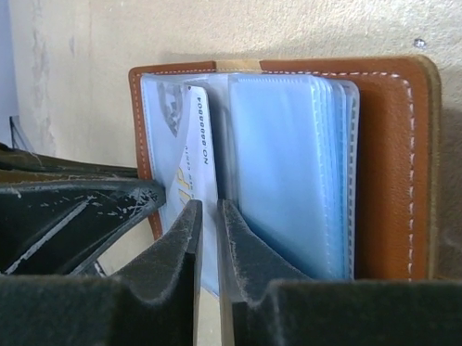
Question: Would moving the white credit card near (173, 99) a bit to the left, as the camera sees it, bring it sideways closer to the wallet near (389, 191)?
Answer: no

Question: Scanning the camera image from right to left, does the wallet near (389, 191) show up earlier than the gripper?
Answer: yes

